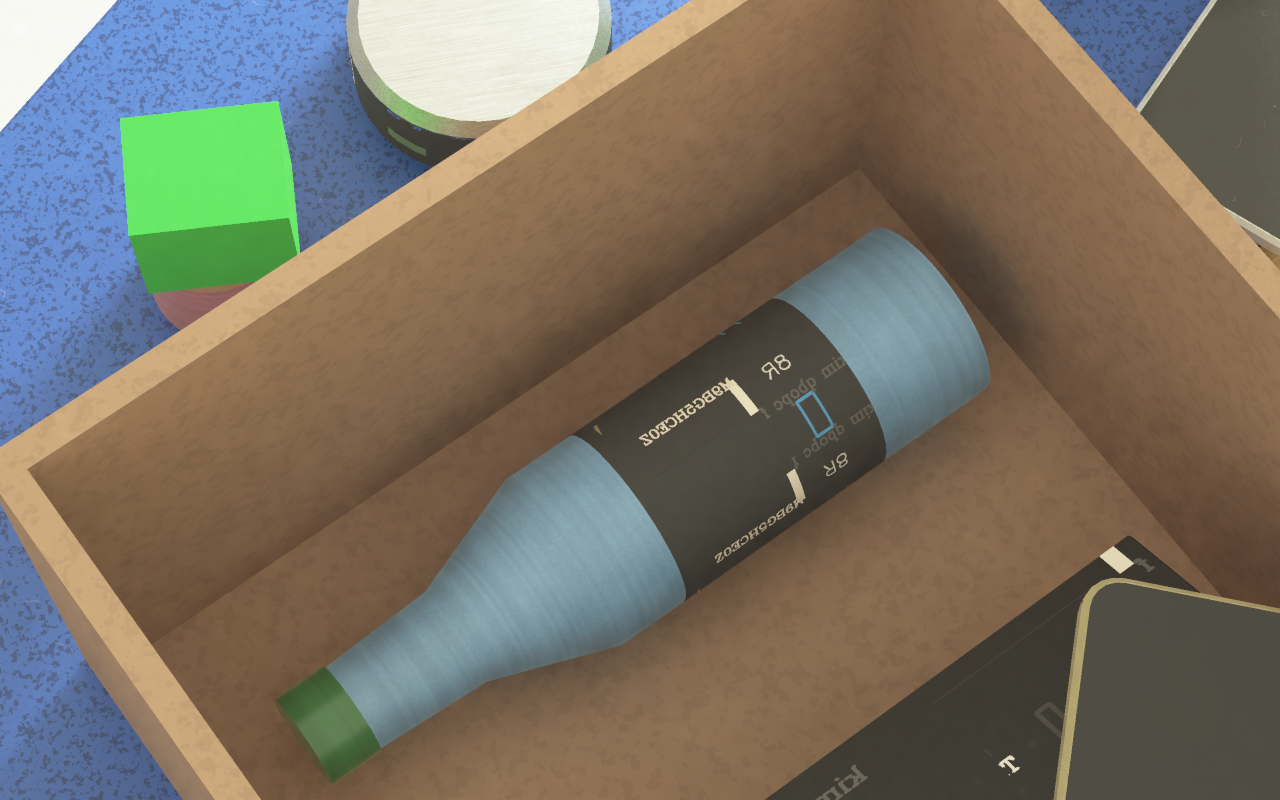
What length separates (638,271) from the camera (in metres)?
0.929

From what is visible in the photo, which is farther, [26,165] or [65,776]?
[26,165]

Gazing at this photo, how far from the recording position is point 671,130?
85.5cm

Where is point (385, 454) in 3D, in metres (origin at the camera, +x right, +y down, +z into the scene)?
(-0.077, 0.016, 0.917)

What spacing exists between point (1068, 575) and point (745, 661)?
0.339ft

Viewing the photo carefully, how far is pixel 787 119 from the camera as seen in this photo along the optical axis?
2.973 feet

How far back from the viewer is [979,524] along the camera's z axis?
0.937m

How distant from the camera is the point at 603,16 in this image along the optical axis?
3.177ft

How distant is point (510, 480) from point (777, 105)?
0.444 ft

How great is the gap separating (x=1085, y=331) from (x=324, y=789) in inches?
10.40

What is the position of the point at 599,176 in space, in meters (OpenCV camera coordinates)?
(-0.011, -0.062, 0.848)

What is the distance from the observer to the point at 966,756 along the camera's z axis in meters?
0.809

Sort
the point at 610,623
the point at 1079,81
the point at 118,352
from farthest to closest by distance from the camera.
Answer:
1. the point at 118,352
2. the point at 610,623
3. the point at 1079,81

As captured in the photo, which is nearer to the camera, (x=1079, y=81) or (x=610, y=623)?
(x=1079, y=81)

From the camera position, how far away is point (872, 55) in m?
0.908

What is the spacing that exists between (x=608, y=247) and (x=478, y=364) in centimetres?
5.3

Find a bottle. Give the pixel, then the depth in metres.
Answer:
(663,493), 0.877 metres

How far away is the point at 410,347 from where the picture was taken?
0.861m
